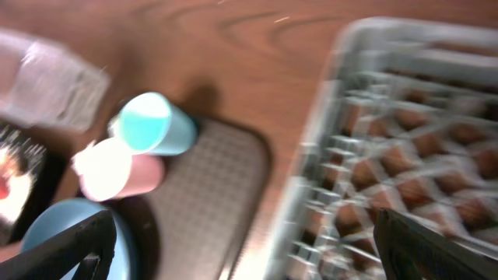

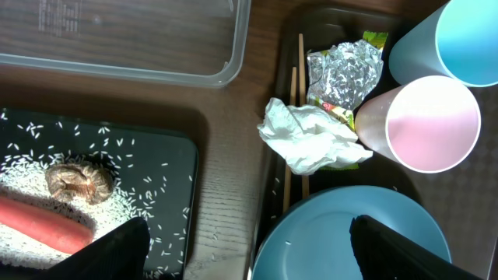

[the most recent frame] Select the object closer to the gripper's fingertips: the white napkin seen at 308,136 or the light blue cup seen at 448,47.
white napkin
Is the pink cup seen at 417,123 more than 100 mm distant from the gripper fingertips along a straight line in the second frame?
yes
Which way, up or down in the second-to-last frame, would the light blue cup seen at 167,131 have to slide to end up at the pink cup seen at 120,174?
down
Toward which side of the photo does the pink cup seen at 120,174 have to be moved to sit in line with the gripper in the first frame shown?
right
